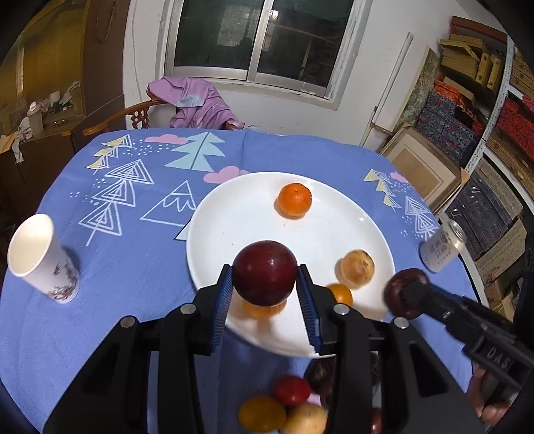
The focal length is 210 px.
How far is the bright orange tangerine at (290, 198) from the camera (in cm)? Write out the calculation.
Physical span ≈ 4.8 cm
Edge pixels: (280, 190), (307, 212)
Apparent span = √((307 − 280)² + (212 − 190)²) = 35 px
Depth = focal length × physical span ÷ apparent span = 210 × 4.8 ÷ 35 = 28.8 cm
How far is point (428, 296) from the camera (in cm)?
10.2
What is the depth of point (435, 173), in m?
0.896
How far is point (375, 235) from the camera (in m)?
0.268
